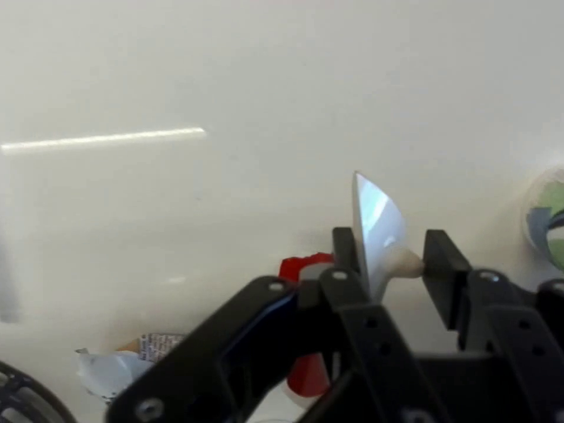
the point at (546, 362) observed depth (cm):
8
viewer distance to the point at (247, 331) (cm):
10
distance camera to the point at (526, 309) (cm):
10
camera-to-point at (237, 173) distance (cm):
24
